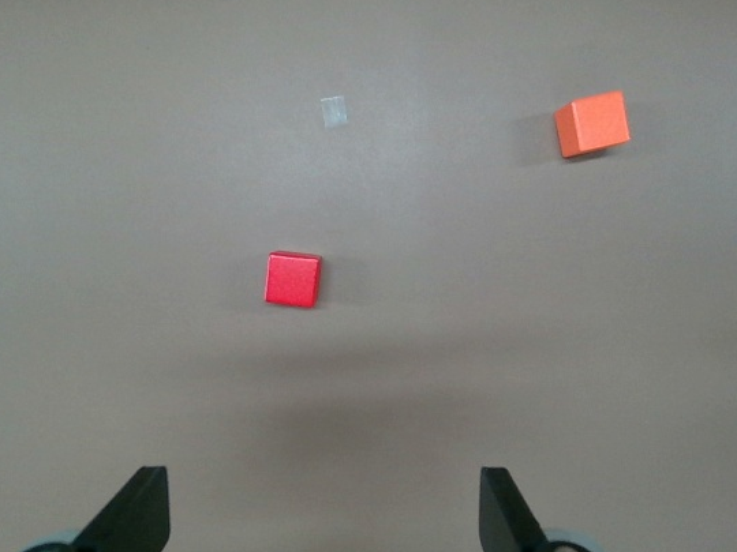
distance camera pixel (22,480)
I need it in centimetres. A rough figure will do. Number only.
59
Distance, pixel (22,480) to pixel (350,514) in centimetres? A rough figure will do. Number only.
37
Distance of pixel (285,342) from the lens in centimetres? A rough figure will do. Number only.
57
